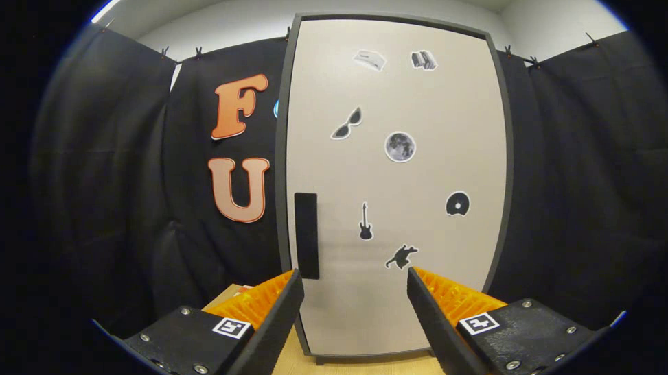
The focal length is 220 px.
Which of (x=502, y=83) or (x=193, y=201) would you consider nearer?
(x=502, y=83)

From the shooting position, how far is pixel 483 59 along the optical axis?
0.820 ft

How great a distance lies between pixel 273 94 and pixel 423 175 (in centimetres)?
71.9

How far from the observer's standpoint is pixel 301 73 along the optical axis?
0.278m

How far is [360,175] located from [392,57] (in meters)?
0.204

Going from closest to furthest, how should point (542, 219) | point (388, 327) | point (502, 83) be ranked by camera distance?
1. point (502, 83)
2. point (388, 327)
3. point (542, 219)

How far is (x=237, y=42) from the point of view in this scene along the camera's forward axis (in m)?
0.826

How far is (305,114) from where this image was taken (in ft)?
0.926

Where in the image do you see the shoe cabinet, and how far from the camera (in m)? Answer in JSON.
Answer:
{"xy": [394, 197], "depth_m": 0.284}

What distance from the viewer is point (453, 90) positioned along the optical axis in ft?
0.859

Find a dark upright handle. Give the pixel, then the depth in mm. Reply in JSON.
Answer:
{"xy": [306, 235], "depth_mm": 291}

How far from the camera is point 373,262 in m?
0.297

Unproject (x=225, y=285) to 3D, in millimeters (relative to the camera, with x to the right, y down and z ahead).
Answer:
(-516, 527, 875)

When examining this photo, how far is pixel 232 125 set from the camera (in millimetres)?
800

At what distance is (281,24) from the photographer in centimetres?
80.7

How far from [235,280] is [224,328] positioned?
997 millimetres

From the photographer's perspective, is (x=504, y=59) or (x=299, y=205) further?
(x=504, y=59)

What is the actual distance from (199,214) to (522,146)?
146.1cm

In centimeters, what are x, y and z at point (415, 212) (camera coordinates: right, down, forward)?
(10.7, 3.8, 28.3)
